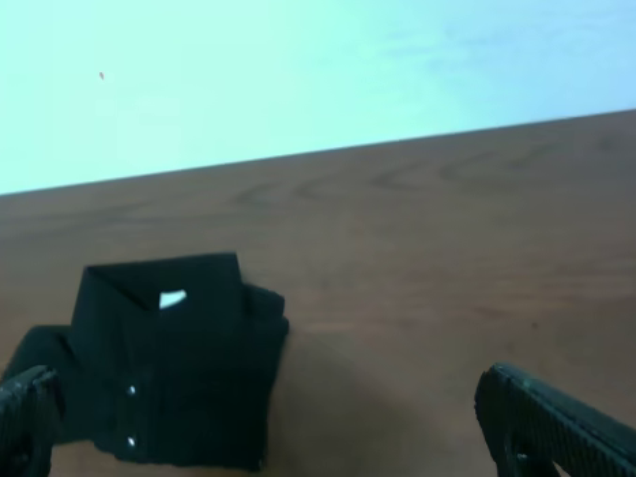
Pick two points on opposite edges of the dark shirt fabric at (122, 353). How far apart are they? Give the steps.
Actual size ≈ 23.5 cm
Opposite edges: (20, 346), (278, 365)
Size in the image = √((278 − 20)² + (365 − 346)²) = 259 px
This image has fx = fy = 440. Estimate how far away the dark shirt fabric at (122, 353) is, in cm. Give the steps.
Depth = focal length × actual size ÷ size in the image = 440 × 23.5 ÷ 259 = 39.9 cm
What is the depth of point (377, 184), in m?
0.619
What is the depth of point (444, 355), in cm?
41.0
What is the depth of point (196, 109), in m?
0.651
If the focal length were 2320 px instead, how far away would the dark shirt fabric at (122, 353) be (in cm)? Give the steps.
Depth = focal length × actual size ÷ size in the image = 2320 × 23.5 ÷ 259 = 210.5 cm
